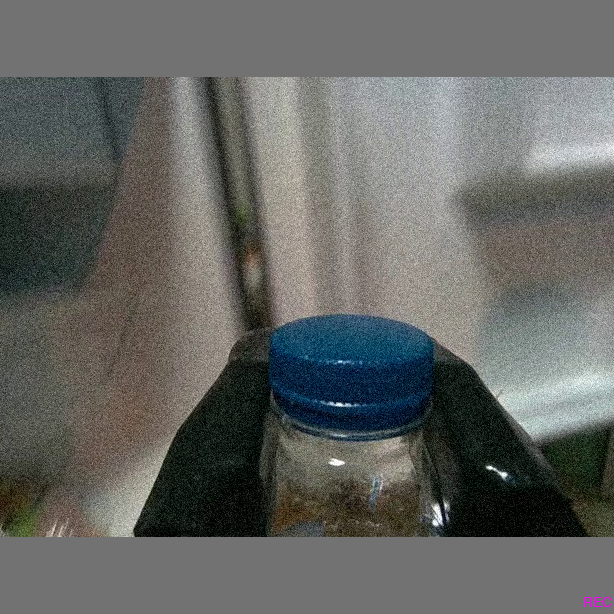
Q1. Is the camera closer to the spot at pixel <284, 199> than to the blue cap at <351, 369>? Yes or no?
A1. no

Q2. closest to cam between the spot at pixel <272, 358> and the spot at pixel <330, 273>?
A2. the spot at pixel <272, 358>

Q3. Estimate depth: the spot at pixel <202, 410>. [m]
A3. 0.064 m

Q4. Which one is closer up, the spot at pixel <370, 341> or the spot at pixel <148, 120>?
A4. the spot at pixel <370, 341>

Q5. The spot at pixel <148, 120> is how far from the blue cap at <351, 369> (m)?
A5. 0.325 m

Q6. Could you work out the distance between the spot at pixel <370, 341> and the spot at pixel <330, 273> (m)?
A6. 0.257 m

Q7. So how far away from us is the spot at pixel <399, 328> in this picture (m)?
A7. 0.076 m

